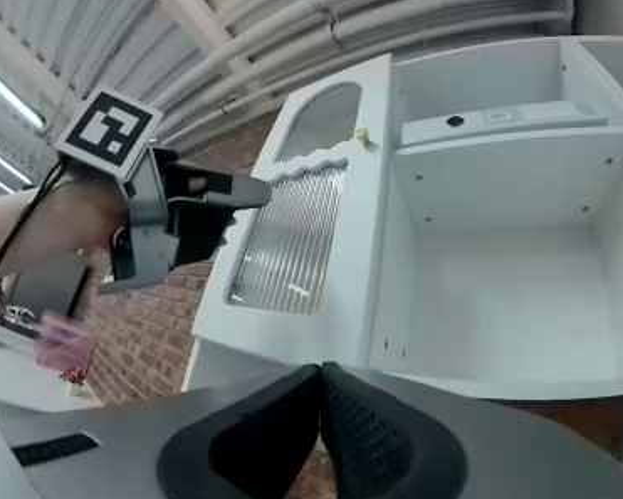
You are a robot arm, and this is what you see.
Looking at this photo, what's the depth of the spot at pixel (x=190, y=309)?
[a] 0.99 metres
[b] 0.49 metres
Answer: a
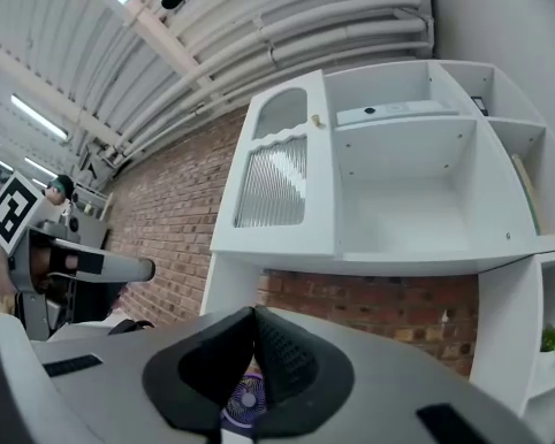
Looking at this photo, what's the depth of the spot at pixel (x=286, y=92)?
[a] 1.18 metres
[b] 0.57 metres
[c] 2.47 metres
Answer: b
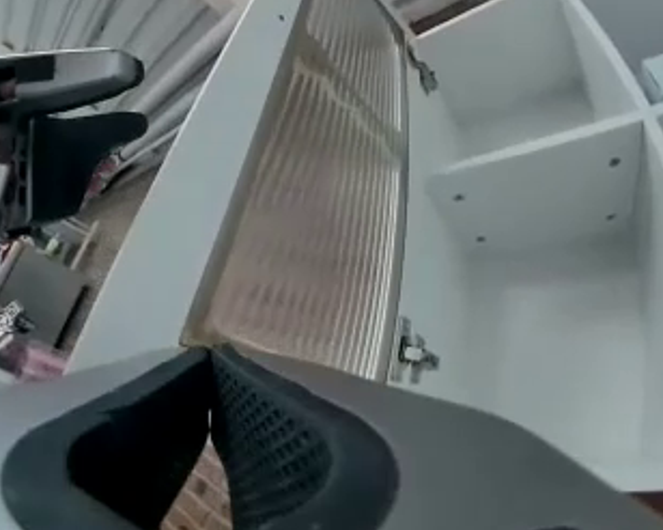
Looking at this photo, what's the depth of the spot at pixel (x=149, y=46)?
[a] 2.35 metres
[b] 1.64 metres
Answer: b
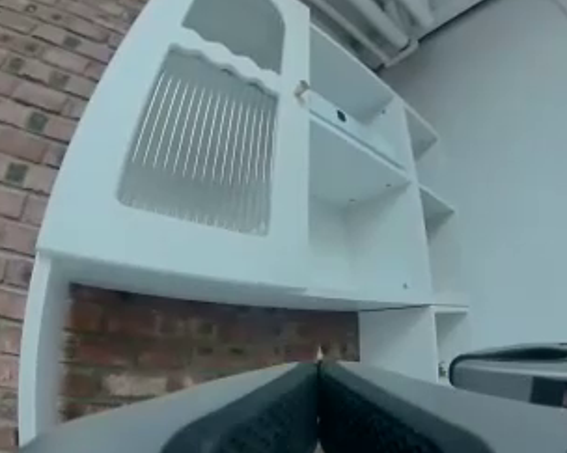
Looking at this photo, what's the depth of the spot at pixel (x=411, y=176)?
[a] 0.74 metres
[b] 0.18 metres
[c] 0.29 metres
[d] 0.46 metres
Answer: a
